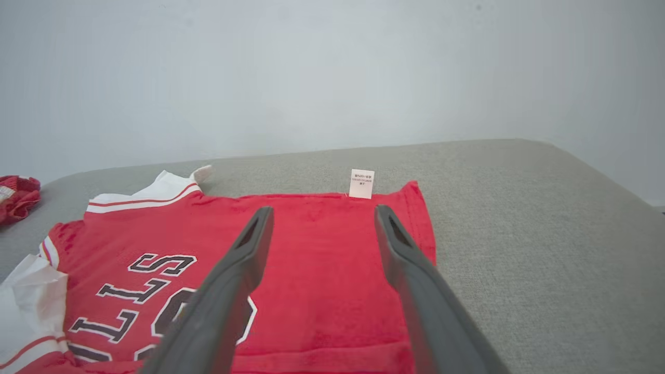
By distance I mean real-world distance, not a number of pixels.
**Question:** distance from pixel (379, 122) to pixel (133, 240)?
**Answer:** 50.4 cm.

**Question:** Distance, pixel (63, 255) to pixel (594, 225)?
**Answer:** 55.9 cm.

**Question:** Depth-wise, which is further back, pixel (411, 31) or pixel (63, 255)?
**Answer:** Pixel (411, 31).

**Question:** Please report the distance between the lens and pixel (379, 122).
**Answer:** 58.3 cm.

